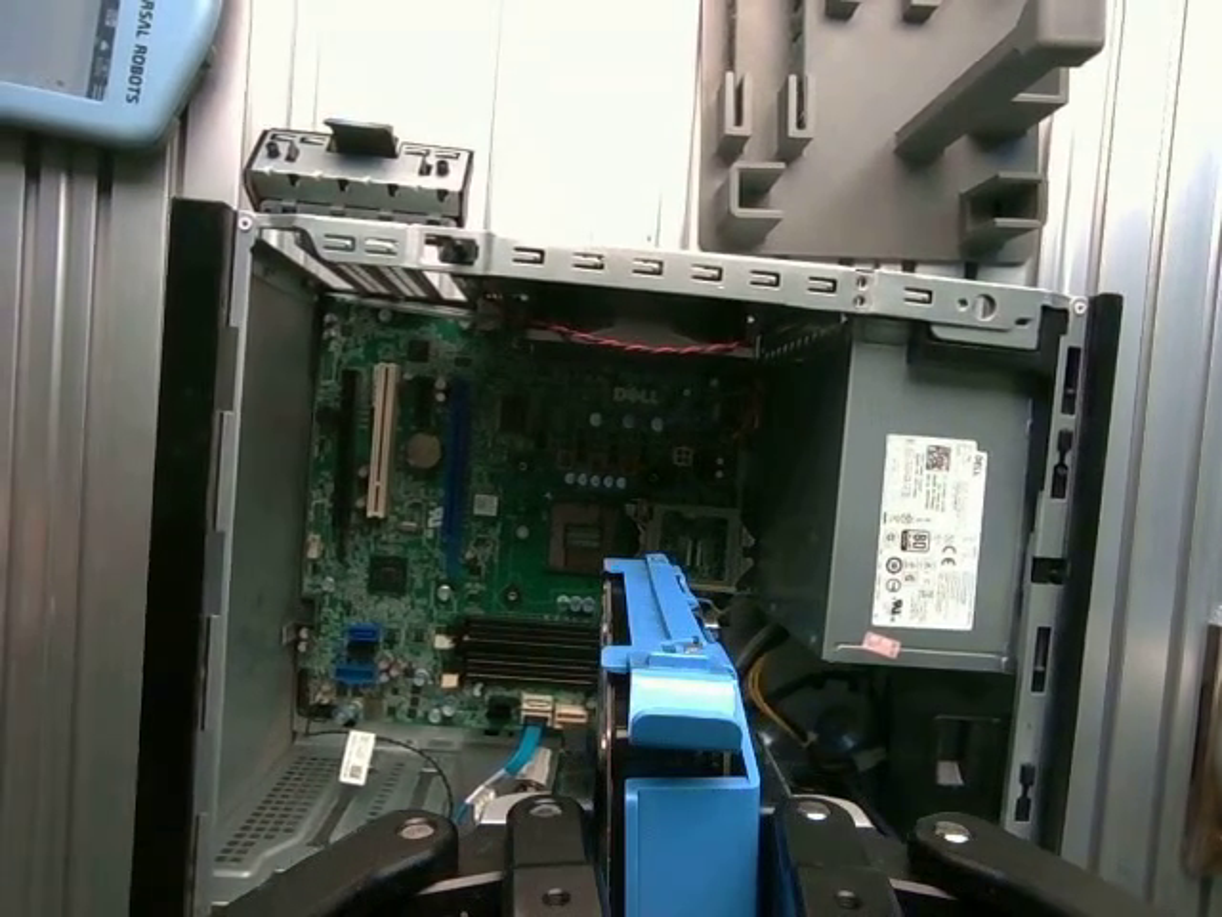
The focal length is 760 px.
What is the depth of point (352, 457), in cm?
42.0
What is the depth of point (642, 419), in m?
0.43
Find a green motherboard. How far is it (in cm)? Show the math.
Location: (489, 459)
Edges: (309, 505), (745, 547)
Span in pixels = √((745 - 309)² + (547 - 505)²) = 438 px
Actual span ≈ 24.5 cm
Depth = focal length × actual span / span in pixels = 760 × 24.5 / 438 = 42.5 cm
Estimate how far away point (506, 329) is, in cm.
42.5
